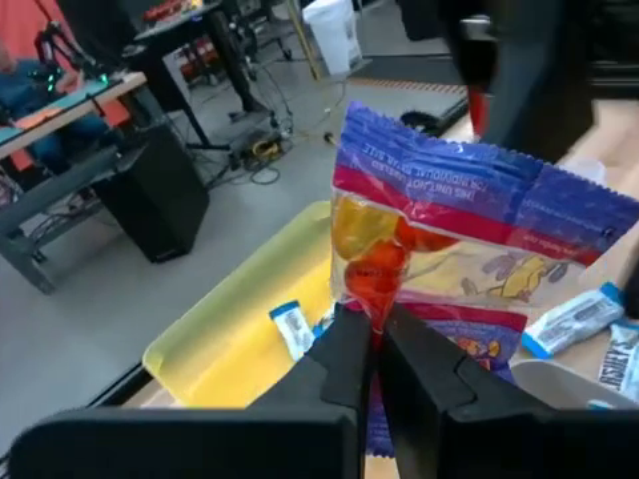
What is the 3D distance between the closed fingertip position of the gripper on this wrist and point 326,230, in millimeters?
409

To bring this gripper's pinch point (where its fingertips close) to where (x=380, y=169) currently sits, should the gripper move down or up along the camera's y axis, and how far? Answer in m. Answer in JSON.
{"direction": "up", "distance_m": 0.035}

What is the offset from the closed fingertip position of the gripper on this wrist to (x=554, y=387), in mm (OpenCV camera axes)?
(121, 65, 132)

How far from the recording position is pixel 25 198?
2473mm

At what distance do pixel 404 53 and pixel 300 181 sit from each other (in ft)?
6.623

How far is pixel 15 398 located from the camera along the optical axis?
196.7cm

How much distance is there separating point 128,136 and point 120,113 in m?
0.388

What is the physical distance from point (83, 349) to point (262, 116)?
2344mm

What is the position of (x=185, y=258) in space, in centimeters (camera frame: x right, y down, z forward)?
(-73.9, 10.7, 241.7)

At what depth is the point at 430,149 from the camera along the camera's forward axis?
0.086m

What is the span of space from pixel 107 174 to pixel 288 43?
3329 mm

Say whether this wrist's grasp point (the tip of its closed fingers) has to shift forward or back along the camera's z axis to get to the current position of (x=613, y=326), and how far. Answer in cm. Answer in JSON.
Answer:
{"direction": "forward", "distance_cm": 20.9}

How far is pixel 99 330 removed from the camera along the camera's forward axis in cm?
215.9

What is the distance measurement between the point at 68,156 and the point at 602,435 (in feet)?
10.181

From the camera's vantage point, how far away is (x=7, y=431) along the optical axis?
1.816 metres

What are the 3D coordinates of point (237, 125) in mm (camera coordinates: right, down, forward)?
(-693, -969, 3710)

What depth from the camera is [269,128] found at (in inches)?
136.09

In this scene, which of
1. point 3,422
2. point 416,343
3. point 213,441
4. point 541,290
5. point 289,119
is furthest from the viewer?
point 289,119

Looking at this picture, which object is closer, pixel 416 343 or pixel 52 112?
pixel 416 343

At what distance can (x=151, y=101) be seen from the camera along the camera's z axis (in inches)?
109.59

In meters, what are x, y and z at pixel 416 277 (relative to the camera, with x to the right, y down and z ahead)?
(0.022, 0.009, 0.099)

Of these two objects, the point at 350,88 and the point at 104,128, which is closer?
the point at 104,128

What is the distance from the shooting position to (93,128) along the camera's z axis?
2683 mm

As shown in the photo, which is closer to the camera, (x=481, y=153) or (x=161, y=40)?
(x=481, y=153)

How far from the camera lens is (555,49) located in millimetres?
119

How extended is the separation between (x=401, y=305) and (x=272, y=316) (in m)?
0.369

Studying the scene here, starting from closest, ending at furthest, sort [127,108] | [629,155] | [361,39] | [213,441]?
[213,441] < [629,155] < [127,108] < [361,39]
